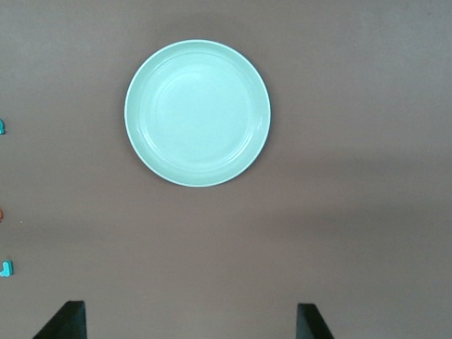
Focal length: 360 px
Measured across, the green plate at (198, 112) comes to 19.8 cm.
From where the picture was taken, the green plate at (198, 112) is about 50.9 cm away.
